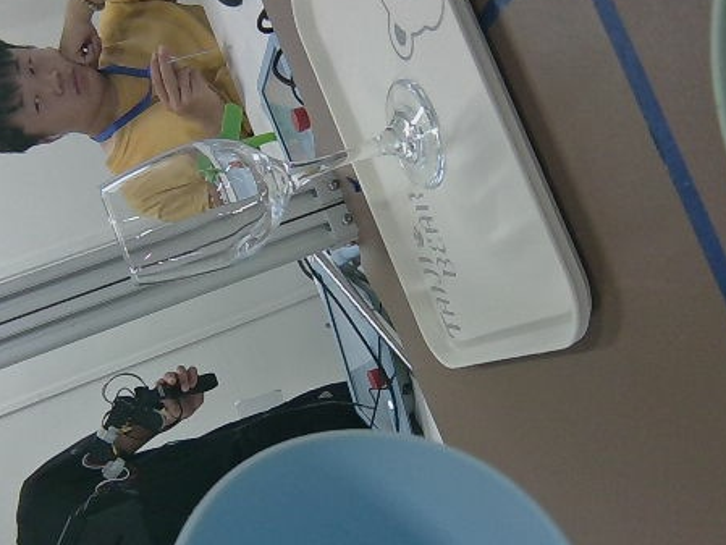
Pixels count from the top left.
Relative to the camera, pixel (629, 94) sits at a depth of 30 centimetres.
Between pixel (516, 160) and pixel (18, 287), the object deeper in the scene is pixel (18, 287).
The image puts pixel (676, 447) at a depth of 35 centimetres.
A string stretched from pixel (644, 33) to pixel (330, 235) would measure 39 centimetres.
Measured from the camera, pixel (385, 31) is 47 centimetres away.
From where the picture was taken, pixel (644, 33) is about 28 centimetres away.
